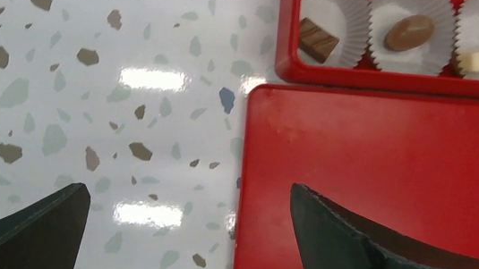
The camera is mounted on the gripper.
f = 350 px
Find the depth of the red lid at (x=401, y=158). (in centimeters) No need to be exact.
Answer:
29
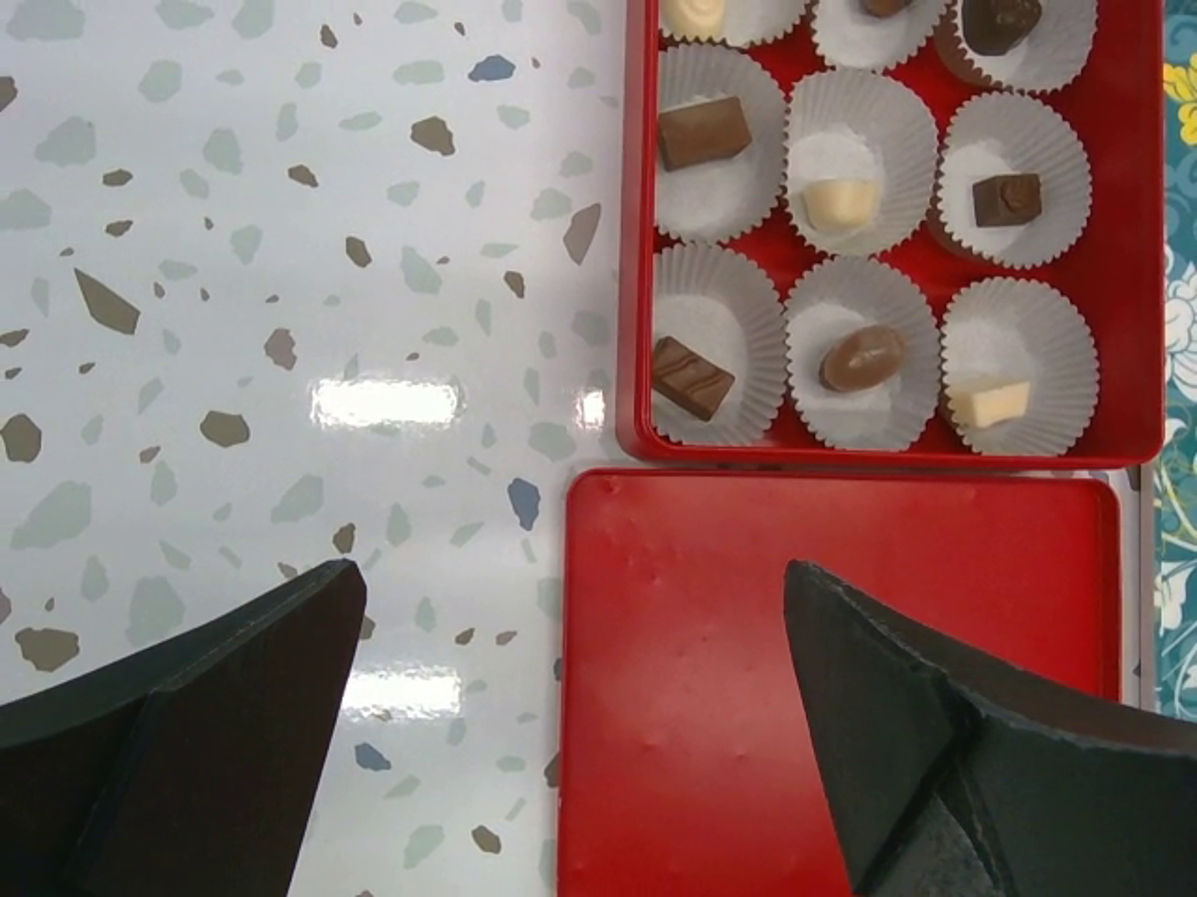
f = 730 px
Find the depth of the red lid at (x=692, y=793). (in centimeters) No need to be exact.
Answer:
31
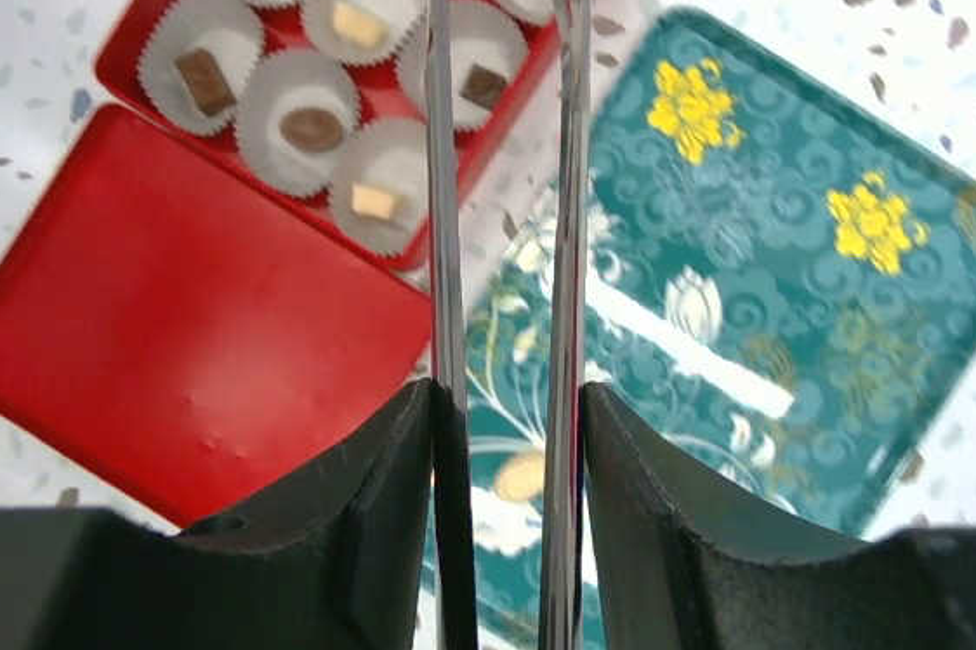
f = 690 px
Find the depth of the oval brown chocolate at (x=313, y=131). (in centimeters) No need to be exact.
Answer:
39
